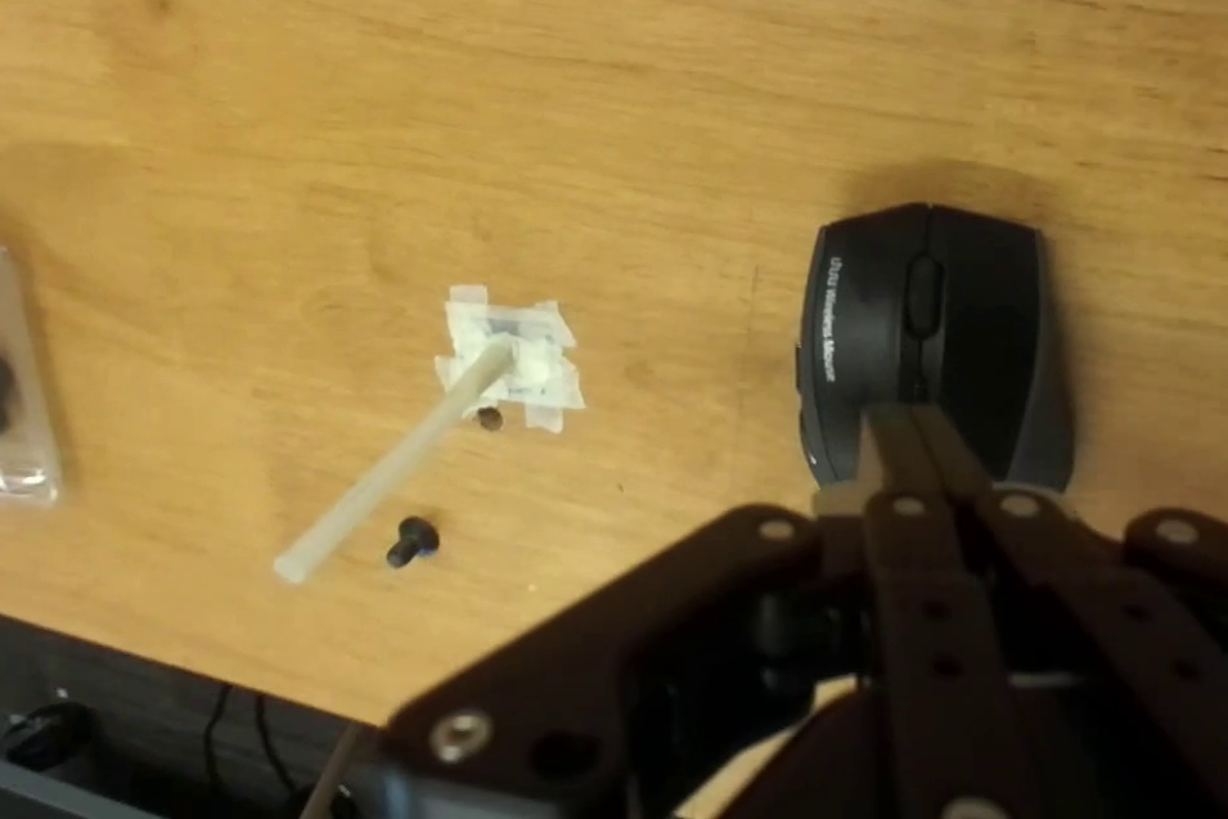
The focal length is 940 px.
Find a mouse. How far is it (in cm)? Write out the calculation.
Position in the image: (929, 315)
Endpoints: (800, 341), (1061, 349)
Size in pixels = √((1061 - 800)² + (349 - 341)²) = 261 px
Actual size ≈ 6.5 cm
Depth = focal length · actual size / size in pixels = 940 · 6.5 / 261 = 23.4 cm
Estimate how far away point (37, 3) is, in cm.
28.8
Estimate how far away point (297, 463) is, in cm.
33.8
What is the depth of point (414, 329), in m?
0.301
